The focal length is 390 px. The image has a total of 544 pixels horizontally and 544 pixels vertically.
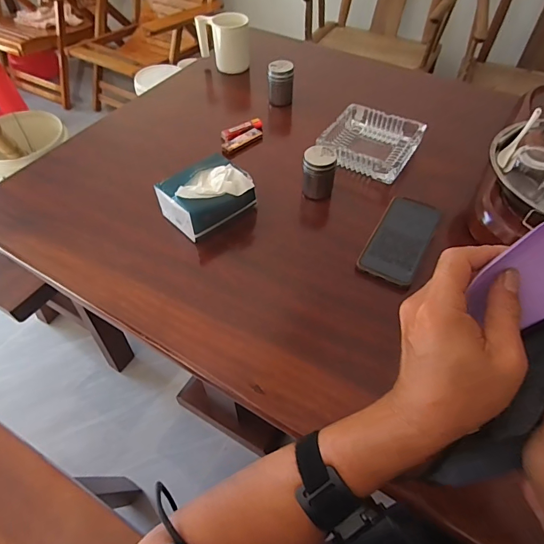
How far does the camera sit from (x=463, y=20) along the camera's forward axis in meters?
1.41

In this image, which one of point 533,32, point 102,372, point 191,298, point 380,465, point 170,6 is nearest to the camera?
point 380,465

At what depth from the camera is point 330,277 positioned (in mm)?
529

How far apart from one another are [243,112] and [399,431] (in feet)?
2.77

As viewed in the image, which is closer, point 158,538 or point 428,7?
point 158,538

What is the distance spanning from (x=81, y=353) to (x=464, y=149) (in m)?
1.22

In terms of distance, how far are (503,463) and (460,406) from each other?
0.11 meters

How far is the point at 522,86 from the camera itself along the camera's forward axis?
1265 mm

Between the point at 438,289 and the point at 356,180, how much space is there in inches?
17.02

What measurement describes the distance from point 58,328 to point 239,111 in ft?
3.10

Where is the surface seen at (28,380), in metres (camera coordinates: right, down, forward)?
(-0.765, 0.342, 1.216)

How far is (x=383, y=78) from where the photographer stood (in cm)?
84.0

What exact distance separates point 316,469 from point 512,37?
5.440 feet

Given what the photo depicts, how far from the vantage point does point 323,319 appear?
0.49 metres

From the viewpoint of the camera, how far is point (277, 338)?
18.61 inches

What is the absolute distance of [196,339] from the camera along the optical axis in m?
0.47

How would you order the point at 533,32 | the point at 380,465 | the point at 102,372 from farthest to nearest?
the point at 533,32, the point at 102,372, the point at 380,465

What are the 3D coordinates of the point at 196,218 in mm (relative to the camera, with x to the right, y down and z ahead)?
(-105, -73, 545)

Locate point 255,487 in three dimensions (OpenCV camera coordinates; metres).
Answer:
(-0.012, 0.167, 0.299)

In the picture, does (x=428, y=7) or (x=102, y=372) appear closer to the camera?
(x=102, y=372)

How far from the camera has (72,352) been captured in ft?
4.20

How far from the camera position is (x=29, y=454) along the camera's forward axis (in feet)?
2.15

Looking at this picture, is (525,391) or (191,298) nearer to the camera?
(525,391)
